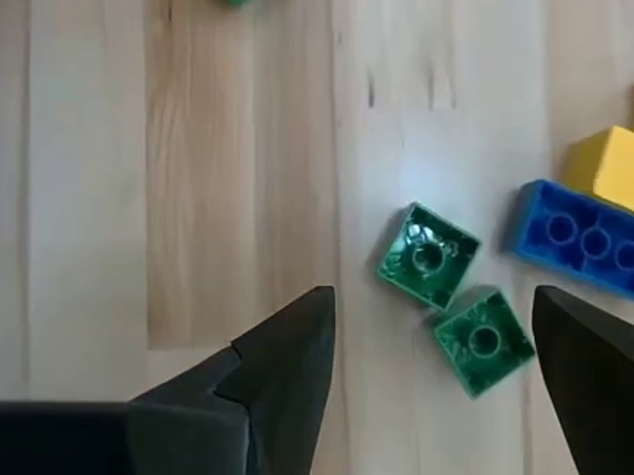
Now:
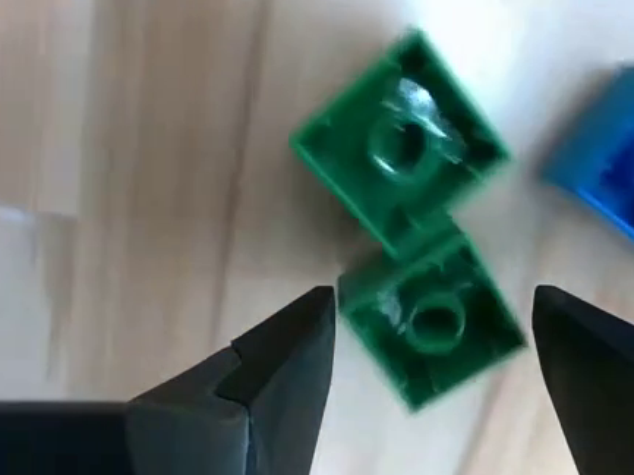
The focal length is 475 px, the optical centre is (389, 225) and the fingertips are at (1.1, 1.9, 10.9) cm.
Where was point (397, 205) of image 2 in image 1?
[437, 289]
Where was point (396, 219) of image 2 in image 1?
[440, 294]
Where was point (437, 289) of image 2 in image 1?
[479, 324]
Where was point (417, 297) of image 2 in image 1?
[469, 329]
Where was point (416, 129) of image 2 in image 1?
[431, 246]
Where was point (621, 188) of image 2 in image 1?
[545, 244]
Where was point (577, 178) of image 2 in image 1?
[518, 246]
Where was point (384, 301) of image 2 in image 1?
[443, 341]
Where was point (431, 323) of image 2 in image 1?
[481, 343]
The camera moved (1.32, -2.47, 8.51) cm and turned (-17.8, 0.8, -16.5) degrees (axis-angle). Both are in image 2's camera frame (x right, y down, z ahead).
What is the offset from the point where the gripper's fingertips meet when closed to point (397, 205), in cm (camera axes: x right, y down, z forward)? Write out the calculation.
In image 1: (437, 289)
Lens distortion: small
Without the rotation = (437, 289) rotated by (17.8, -0.8, 16.5) degrees = (432, 152)
Disparity in y = 152 - 205 = -53 px
Pixels from centre = 152 - 225 = -73 px
Depth = (focal length * move down - pixels from centre * move ahead) / disparity = (475 * (-2.47) - (-73) * 8.51) / (-53) = (-1173.25 - (-621.23)) / (-53) = -552.02 / (-53) = 10.4 cm
Right of the camera = (x - centre x) * depth / focal length = (397 - 389) * 10.4 / 475 = 0.2 cm
Down from the camera = (y - centre y) * depth / focal length = (205 - 225) * 10.4 / 475 = -0.4 cm
From the fingertips = (right, down, depth) - fingertips = (0.2, -0.4, 10.4) - (1.1, 1.9, 10.9) = (-0.9, -2.3, -0.5) cm
Would the fingertips close on that exact spot? no
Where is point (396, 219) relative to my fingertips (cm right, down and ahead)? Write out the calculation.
In image 1: (440, 294)
Lens distortion: small
Without the rotation = (440, 294) rotated by (17.8, -0.8, 16.5) degrees = (433, 158)
Disparity in y = 158 - 219 = -61 px
Pixels from centre = 158 - 225 = -67 px
Depth = (focal length * move down - pixels from centre * move ahead) / disparity = (475 * (-2.47) - (-67) * 8.51) / (-61) = (-1173.25 - (-570.17)) / (-61) = -603.08 / (-61) = 9.9 cm
Right of the camera = (x - centre x) * depth / focal length = (396 - 389) * 9.9 / 475 = 0.1 cm
Down from the camera = (y - centre y) * depth / focal length = (219 - 225) * 9.9 / 475 = -0.1 cm
From the fingertips = (right, down, depth) - fingertips = (0.1, -0.1, 9.9) - (1.1, 1.9, 10.9) = (-1.0, -2.0, -1.0) cm
Would the fingertips close on that exact spot? no
